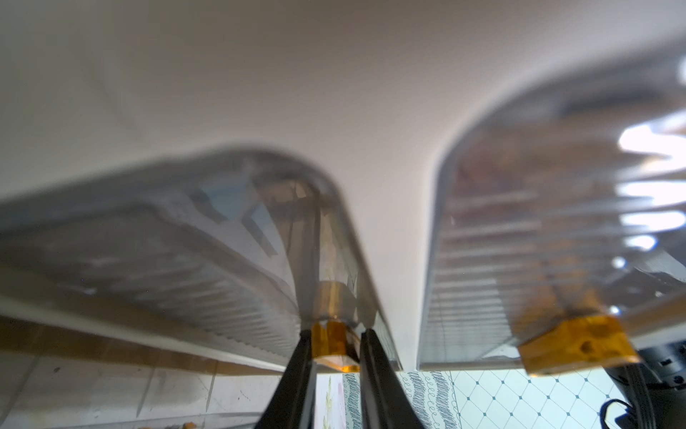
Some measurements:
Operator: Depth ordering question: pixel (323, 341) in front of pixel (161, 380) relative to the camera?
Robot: Yes
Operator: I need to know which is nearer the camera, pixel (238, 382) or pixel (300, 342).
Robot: Pixel (300, 342)
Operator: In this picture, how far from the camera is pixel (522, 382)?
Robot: 55.9 centimeters
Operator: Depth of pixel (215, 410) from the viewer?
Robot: 19.6 centimeters
